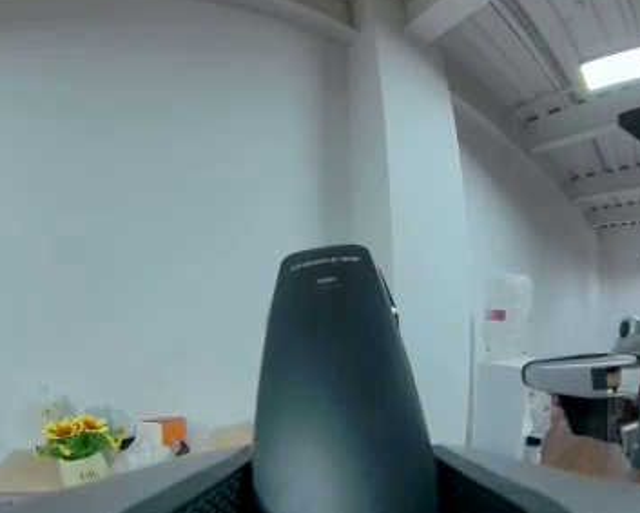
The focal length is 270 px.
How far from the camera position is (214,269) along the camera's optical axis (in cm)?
90.2

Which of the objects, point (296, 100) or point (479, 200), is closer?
point (296, 100)

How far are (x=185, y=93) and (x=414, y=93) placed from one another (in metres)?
0.98

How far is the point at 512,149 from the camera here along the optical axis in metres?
2.18

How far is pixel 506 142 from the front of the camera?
210.1 centimetres

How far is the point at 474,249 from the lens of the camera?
1.69 metres

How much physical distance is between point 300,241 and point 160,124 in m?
0.66

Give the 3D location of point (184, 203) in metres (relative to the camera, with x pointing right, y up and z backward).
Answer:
(-0.445, 0.184, -0.886)

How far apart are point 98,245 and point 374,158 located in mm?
1023

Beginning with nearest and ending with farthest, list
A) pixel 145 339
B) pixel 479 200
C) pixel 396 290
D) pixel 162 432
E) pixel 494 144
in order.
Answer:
pixel 162 432
pixel 145 339
pixel 396 290
pixel 479 200
pixel 494 144

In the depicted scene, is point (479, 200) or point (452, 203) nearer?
point (452, 203)

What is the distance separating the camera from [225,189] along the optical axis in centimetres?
96.6

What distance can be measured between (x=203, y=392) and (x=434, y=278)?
0.97 meters

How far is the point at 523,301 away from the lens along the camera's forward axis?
1176 mm

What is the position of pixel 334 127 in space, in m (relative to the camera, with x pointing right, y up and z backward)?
(0.059, 0.599, -1.262)

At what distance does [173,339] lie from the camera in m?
0.79

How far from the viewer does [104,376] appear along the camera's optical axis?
664 mm
